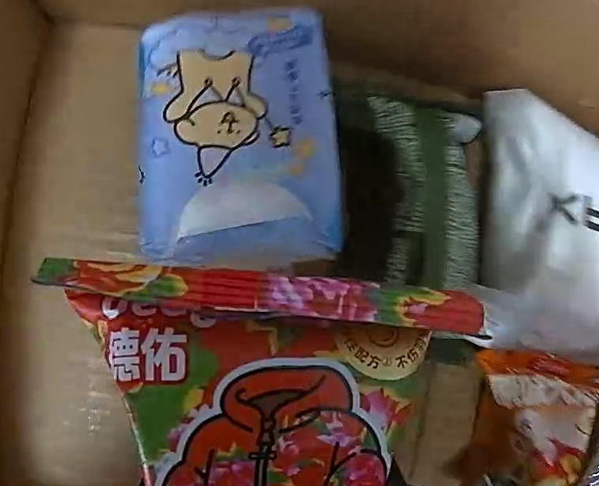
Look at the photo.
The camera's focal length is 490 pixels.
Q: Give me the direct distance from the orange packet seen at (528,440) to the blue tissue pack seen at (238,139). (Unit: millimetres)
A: 174
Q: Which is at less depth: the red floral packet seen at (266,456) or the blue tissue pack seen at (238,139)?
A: red floral packet
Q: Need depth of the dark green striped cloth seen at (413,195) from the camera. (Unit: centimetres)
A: 17.9
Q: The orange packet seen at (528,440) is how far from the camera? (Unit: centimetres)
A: 18.6
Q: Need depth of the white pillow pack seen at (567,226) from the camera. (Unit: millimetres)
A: 174
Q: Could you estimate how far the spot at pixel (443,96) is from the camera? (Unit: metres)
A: 0.227
